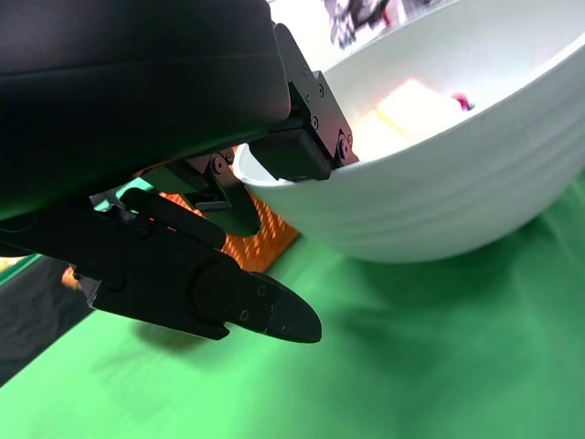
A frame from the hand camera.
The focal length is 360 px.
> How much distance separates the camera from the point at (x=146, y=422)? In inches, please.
Somewhere near 8.7 in.
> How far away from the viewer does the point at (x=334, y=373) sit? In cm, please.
Approximately 17.7 cm.
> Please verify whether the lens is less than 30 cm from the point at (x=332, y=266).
yes
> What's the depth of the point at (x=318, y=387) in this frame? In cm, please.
Estimated at 17.5 cm.
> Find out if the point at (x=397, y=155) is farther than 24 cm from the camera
no
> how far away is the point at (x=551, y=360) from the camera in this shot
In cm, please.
It's 13.0 cm away.
